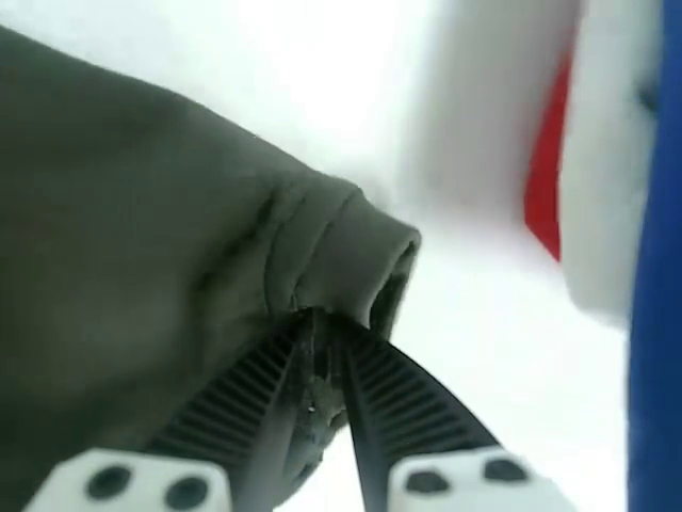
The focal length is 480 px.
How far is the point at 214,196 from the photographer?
12.7cm

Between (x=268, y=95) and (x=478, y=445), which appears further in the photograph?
(x=268, y=95)

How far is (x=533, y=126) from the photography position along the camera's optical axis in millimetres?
132

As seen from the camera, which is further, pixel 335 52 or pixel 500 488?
pixel 335 52

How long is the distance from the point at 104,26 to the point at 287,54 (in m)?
0.045

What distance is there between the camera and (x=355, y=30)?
0.124 metres

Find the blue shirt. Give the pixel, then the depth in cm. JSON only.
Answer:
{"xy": [655, 321], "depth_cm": 7.6}

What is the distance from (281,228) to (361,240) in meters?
0.022

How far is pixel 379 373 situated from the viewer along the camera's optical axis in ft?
0.342

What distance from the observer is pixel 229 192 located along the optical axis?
0.415 ft

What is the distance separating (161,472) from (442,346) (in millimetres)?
90

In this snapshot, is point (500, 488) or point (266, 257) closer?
point (500, 488)

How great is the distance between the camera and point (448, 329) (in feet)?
0.467

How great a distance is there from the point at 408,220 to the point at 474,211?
0.74 inches

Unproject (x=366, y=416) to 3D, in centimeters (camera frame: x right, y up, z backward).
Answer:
(0.3, -3.1, -9.2)

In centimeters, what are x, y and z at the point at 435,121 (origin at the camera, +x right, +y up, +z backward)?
(2.2, 3.6, -13.0)

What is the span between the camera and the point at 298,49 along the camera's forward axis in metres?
0.124

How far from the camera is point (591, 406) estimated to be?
15.0 cm
